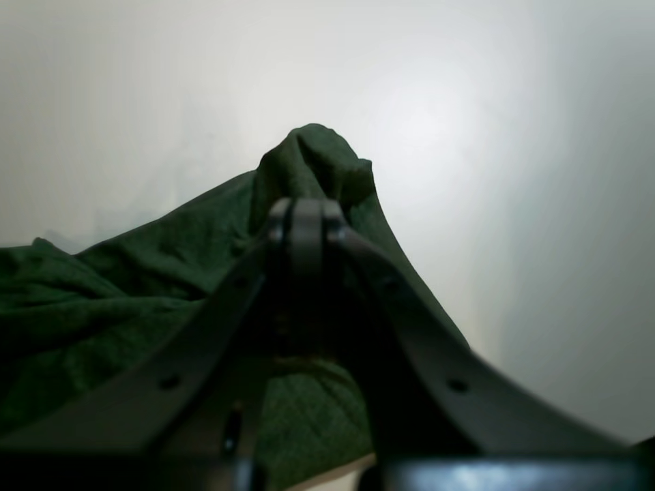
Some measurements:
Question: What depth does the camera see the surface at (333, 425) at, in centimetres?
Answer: about 20.9cm

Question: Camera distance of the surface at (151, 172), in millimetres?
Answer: about 264mm

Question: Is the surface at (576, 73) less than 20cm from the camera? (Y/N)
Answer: N

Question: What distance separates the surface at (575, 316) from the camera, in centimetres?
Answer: about 25.7cm

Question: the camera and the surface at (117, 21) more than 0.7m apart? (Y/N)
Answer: N

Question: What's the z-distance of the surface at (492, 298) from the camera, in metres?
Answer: about 0.255m

